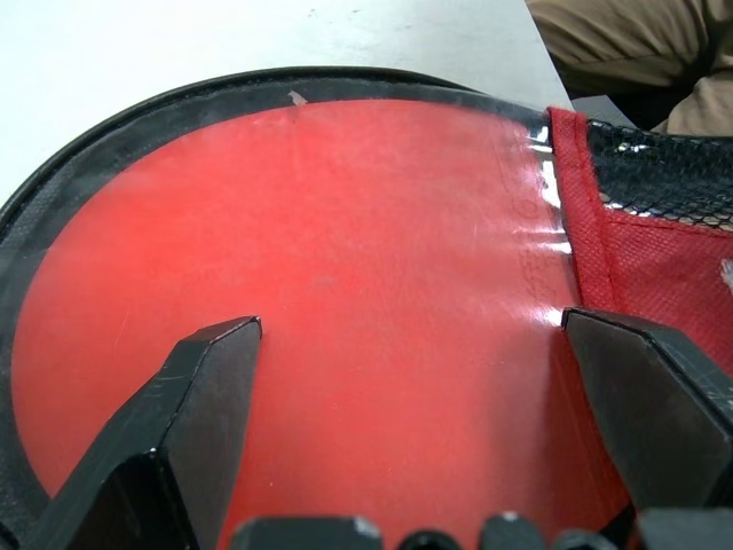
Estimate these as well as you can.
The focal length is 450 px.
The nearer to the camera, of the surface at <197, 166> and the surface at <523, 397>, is the surface at <523, 397>.
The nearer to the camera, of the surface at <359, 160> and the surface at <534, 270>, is the surface at <534, 270>.
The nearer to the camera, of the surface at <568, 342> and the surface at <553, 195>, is the surface at <568, 342>.
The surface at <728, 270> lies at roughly 5 inches from the camera.
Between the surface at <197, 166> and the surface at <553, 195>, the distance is 4 inches.
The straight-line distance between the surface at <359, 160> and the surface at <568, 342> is 3 inches.
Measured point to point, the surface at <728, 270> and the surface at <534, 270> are 2 inches apart.
